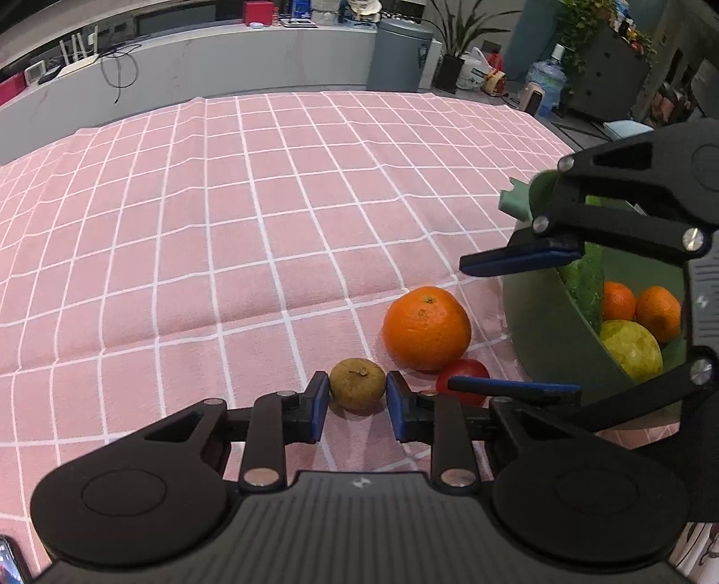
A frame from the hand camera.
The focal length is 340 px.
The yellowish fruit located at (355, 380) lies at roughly 6.2in from the camera.
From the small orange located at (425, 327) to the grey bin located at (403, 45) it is 57.5in.
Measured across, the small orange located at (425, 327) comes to 1.8in.
